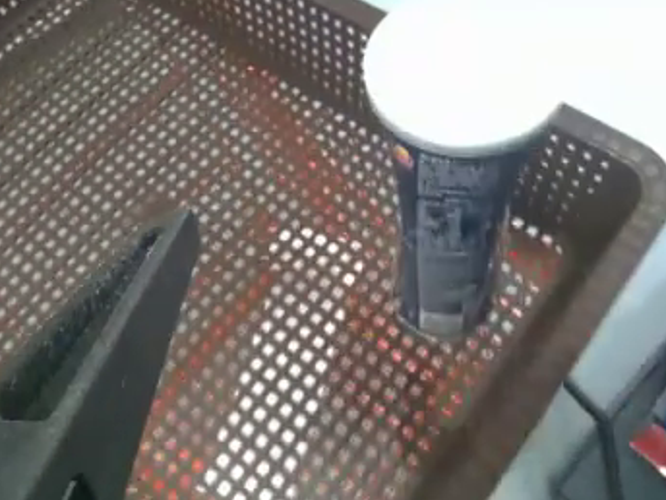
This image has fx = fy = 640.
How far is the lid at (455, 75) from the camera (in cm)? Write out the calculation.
Real size ≈ 5.9 cm
Edges: (370, 97), (541, 54)
Size in pixels = √((541 − 370)² + (97 − 54)²) = 176 px
Depth = focal length × real size ÷ size in pixels = 640 × 5.9 ÷ 176 = 21.5 cm
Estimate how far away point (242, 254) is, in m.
0.413
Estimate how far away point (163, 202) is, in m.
0.432
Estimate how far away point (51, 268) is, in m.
0.412
